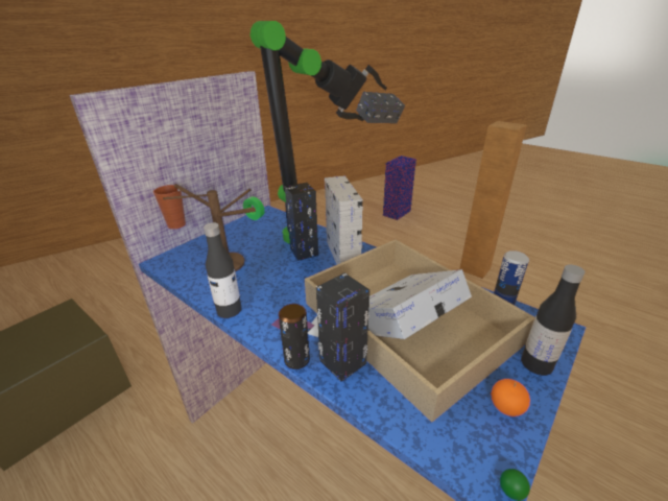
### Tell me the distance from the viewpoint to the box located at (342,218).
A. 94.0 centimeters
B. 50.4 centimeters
A

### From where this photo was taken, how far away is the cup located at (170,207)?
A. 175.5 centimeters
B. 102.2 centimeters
B

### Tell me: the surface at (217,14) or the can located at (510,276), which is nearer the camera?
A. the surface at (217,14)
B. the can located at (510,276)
B

